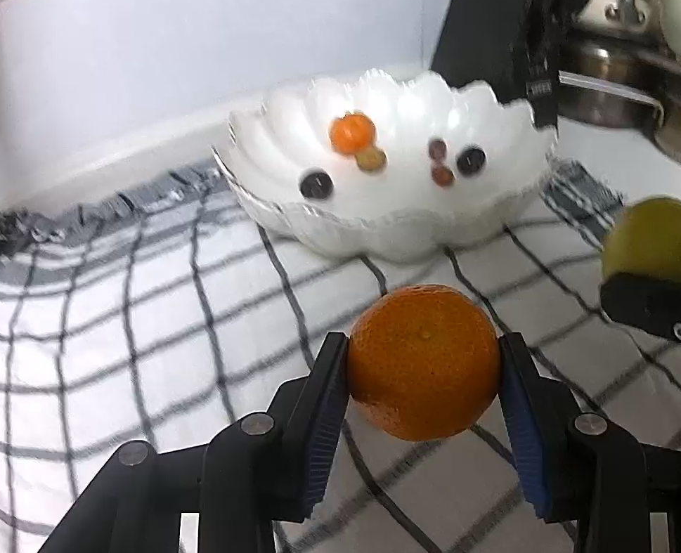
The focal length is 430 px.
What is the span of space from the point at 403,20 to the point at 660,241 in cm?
47.9

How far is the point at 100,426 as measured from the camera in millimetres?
230

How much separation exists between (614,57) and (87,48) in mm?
600

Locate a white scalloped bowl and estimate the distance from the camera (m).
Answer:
(288, 135), 0.417 m

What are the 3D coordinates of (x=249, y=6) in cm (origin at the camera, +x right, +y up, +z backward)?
(-11.0, 28.0, -39.0)

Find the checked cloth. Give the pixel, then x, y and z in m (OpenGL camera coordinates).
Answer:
[112, 318], at (-0.175, -0.035, -0.297)

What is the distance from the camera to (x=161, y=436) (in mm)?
225

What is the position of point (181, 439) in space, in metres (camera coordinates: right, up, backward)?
(-0.093, -0.093, -0.223)

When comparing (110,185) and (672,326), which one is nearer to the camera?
(672,326)

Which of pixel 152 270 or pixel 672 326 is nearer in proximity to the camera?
pixel 672 326

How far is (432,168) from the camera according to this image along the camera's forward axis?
0.37 meters

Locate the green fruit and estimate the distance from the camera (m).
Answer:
(660, 242), 0.116 m

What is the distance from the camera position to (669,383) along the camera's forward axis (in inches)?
7.98

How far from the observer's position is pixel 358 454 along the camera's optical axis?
210 mm

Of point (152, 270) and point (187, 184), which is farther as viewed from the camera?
point (187, 184)

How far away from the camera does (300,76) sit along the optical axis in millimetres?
469

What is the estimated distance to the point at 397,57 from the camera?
0.51m

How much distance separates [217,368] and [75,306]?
15.4 centimetres

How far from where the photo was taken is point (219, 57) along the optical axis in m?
0.41

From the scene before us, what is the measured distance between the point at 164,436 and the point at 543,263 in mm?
284
